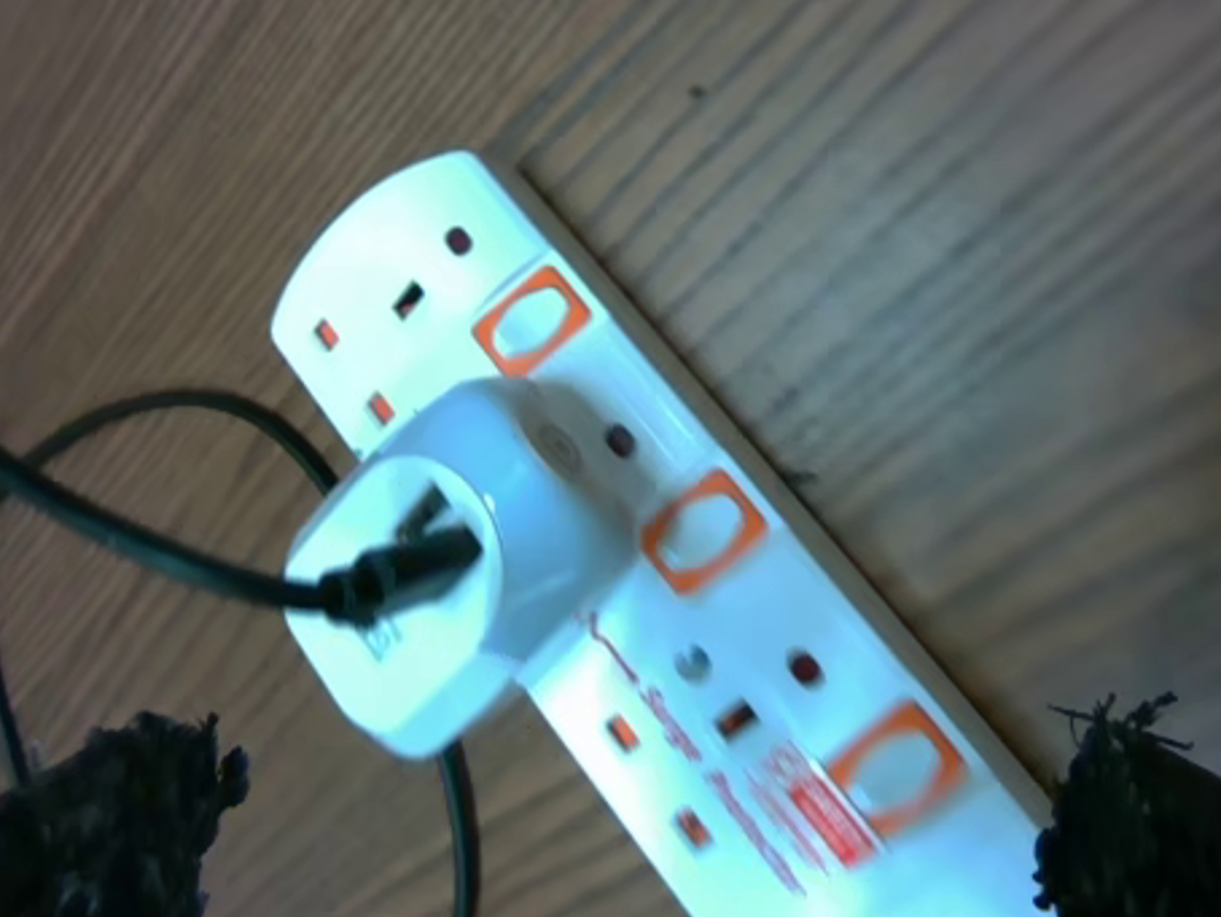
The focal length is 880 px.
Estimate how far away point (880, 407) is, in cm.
17.3
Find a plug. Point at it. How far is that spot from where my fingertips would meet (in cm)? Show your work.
Where the fingertips would meet: pixel (646, 765), depth ≈ 9.5 cm
Plug: pixel (480, 477), depth ≈ 14.2 cm
Forward = object depth − fingertip depth = 14.2 − 9.5 = 4.7 cm
Right of the fingertips ≈ -2.7 cm
Down from the fingertips ≈ -3.0 cm
Distance = √(forward² + right² + down²) = √(4.7² + (-2.7)² + (-3.0)²) = 6.2 cm
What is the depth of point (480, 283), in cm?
17.9
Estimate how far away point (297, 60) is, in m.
0.226
